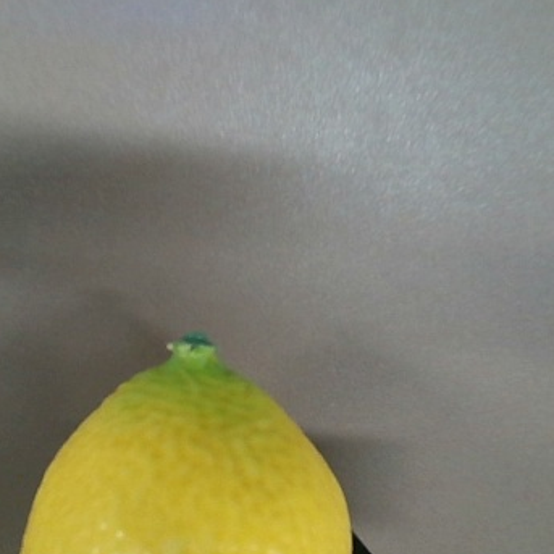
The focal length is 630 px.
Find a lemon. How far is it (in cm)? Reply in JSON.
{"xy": [184, 553], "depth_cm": 9.4}
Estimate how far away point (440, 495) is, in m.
0.186
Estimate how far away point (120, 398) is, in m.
0.122
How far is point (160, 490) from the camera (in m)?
0.100
